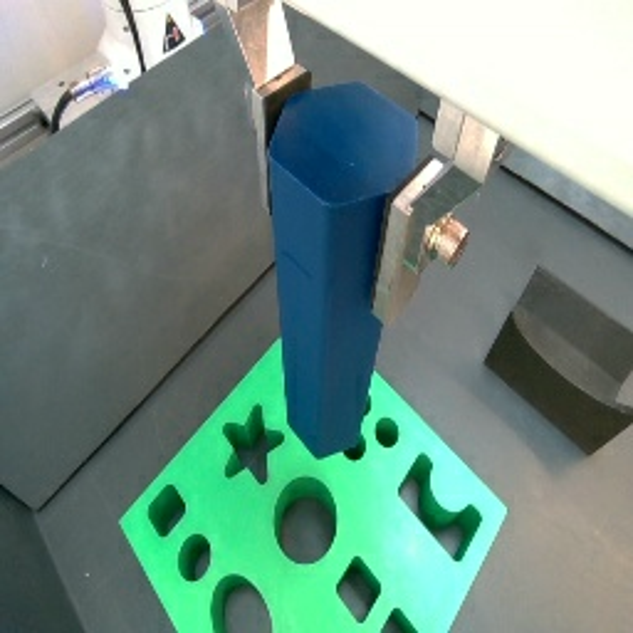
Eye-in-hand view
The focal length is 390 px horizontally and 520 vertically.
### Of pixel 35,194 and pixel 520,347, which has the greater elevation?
pixel 35,194

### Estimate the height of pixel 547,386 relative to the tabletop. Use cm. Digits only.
3.4

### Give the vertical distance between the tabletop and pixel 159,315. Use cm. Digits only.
4.1

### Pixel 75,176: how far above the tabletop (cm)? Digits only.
14.4

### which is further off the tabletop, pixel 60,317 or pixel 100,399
pixel 60,317

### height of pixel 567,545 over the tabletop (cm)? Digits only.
0.0

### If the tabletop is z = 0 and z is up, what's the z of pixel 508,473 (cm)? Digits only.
0.0

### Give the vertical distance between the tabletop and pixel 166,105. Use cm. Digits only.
14.2

